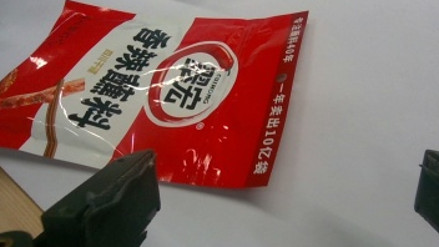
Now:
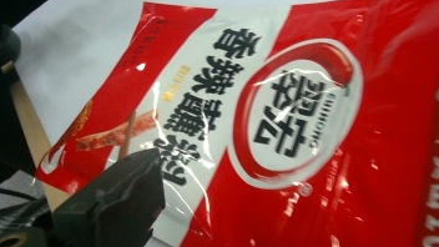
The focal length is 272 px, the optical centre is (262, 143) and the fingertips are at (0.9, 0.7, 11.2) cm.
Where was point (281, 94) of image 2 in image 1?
[185, 73]
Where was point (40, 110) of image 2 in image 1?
out of view
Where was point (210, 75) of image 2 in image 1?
[129, 58]
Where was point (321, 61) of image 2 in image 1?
[213, 55]
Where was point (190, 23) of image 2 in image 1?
[111, 21]
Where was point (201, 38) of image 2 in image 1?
[122, 32]
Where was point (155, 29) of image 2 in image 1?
[78, 22]
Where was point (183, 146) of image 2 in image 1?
[108, 105]
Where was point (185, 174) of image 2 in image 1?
[109, 122]
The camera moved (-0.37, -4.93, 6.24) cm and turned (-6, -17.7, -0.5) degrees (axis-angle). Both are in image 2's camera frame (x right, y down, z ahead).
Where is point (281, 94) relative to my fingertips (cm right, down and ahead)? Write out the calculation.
Same point in image 1: (185, 73)
Lens distortion: small
Without the rotation = (185, 73) rotated by (6, 17.7, 0.5) degrees = (271, 44)
Shift in y = 44 − 94 = -50 px
Pixels from centre = 44 − 143 = -99 px
Depth = (focal length × move down − pixels from centre × move ahead) / shift = (272 × (-4.93) − (-99) × 6.24) / (-50) = (-1340.96 − (-617.76)) / (-50) = -723.2 / (-50) = 14.5 cm
Right of the camera = (x − centre x) × depth / focal length = (281 − 262) × 14.5 / 272 = 1.0 cm
Down from the camera = (y − centre y) × depth / focal length = (94 − 143) × 14.5 / 272 = -2.6 cm
Offset = (right, down, depth) − fingertips = (1.0, -2.6, 14.5) − (0.9, 0.7, 11.2) = (0.1, -3.3, 3.3) cm
Is that point where the fingertips would close? no
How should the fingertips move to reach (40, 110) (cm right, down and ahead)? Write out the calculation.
Same point in image 1: out of view, so can't triangulate
Estimated depth ≈ 23.7 cm
Right of the camera ≈ -19.6 cm
Down from the camera ≈ -2.9 cm
Offset = (right, down, depth) − fingertips = (-19.6, -2.9, 23.7) − (0.9, 0.7, 11.2) = (-20.5, -3.6, 12.5) cm
Is that point where the fingertips would close? no
